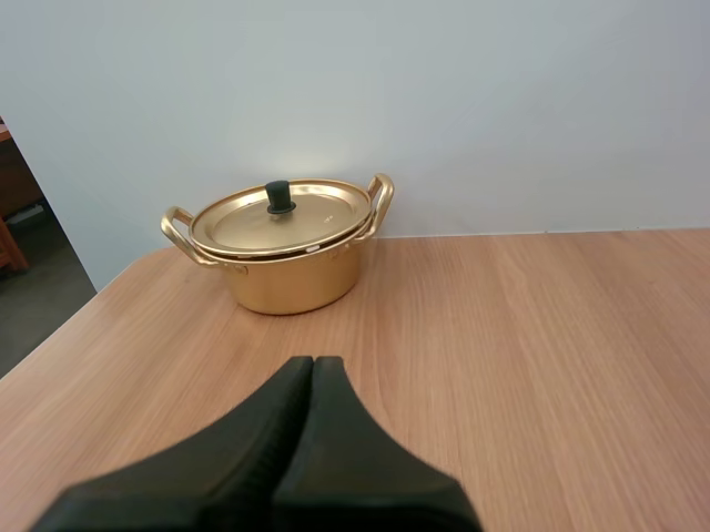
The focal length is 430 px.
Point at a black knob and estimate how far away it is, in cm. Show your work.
Location: (280, 198)
Opposite edges: (279, 180), (281, 214)
Apparent size = √((281 − 279)² + (214 − 180)²) = 34 px
Real size ≈ 3.0 cm
Depth = focal length × real size / apparent size = 430 × 3.0 / 34 = 37.9 cm
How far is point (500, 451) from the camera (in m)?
0.249
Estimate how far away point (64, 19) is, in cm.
41.8
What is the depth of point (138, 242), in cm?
55.0
